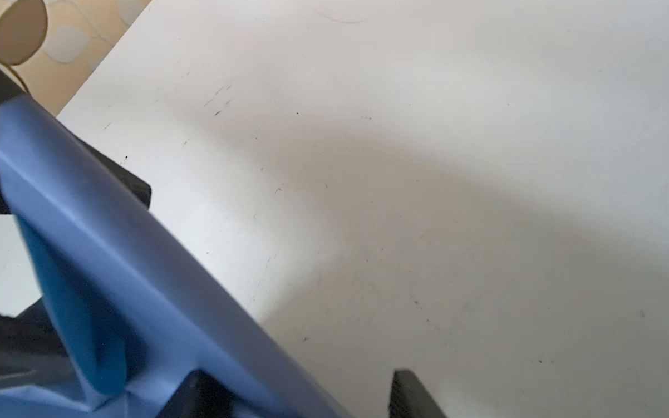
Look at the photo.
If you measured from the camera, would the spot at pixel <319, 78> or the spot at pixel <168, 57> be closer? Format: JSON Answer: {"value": "spot at pixel <319, 78>"}
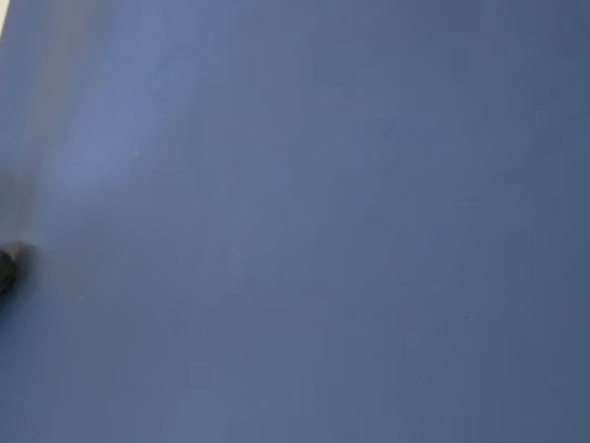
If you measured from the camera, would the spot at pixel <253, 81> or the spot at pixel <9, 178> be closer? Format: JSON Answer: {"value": "spot at pixel <253, 81>"}
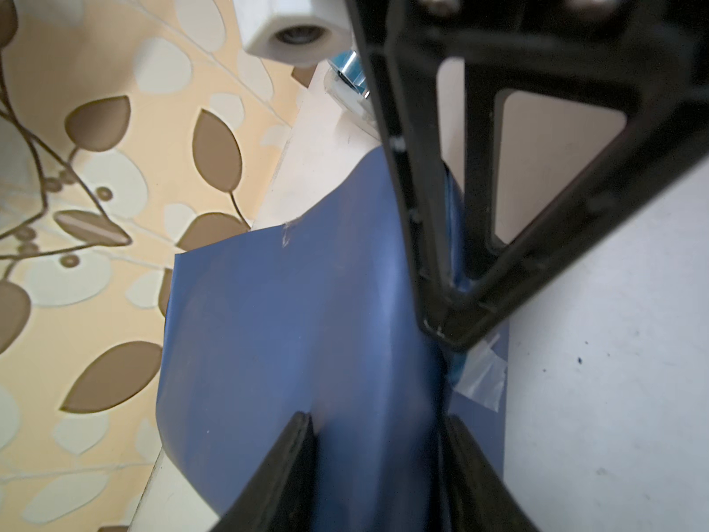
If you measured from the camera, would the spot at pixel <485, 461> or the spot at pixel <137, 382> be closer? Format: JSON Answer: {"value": "spot at pixel <485, 461>"}
